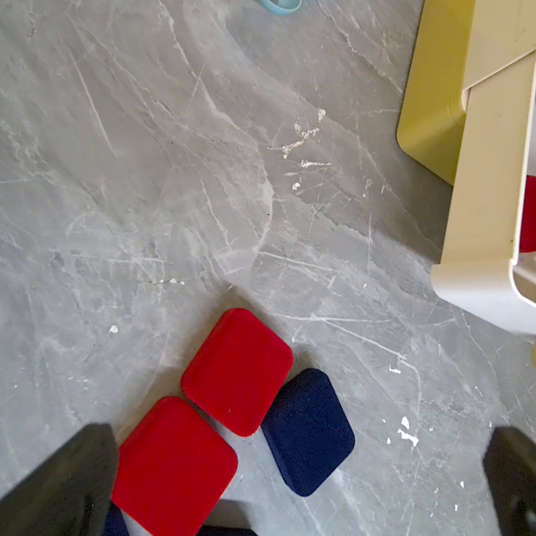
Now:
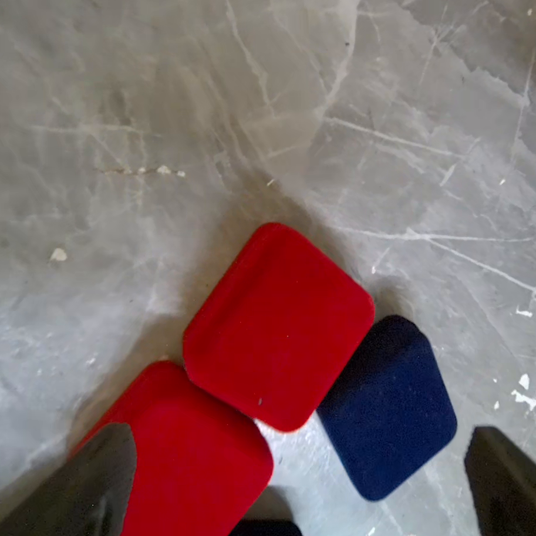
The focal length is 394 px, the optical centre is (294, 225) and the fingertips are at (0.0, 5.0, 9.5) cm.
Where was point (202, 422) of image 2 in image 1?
[194, 424]
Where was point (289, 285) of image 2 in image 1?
[243, 339]
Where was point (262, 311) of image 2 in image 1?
[229, 354]
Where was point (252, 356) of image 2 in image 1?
[223, 382]
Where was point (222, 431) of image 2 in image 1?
[204, 437]
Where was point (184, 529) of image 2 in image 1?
[181, 506]
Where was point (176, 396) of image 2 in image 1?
[174, 414]
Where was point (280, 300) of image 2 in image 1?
[238, 348]
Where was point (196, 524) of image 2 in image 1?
[189, 503]
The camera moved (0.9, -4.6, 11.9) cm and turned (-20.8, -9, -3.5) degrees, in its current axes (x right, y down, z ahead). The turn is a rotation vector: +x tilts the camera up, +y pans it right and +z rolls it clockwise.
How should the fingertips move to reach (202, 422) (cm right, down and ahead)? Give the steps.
In image 1: (194, 424)
Lens distortion: small
Corrected for the turn = (194, 424) rotated by (20.8, 9, 3.5) degrees = (259, 260)
Shift in y = 260 - 422 = -162 px
Pixels from centre = 260 - 225 = 35 px
Depth = (focal length * move down - pixels from centre * move ahead) / shift = (394 * (-4.6) - 35 * 11.9) / (-162) = (-1812.4 - 416.5) / (-162) = -2228.9 / (-162) = 13.8 cm
Right of the camera: about -3.2 cm
Down from the camera: about 6.5 cm
From the fingertips = (right, down, depth) - fingertips = (-3.2, 6.5, 13.8) - (0.0, 5.0, 9.5) = (-3.2, 1.5, 4.3) cm
Between the fingers? no
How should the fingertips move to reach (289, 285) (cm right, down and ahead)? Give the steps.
In image 1: (243, 339)
Lens distortion: small, but non-square pixels can throw off triangulation
Depth by eye: about 13.7 cm
Right of the camera: about -0.2 cm
Down from the camera: about 1.9 cm
From the fingertips = (right, down, depth) - fingertips = (-0.2, 1.9, 13.7) - (0.0, 5.0, 9.5) = (-0.2, -3.1, 4.2) cm
Between the fingers? no
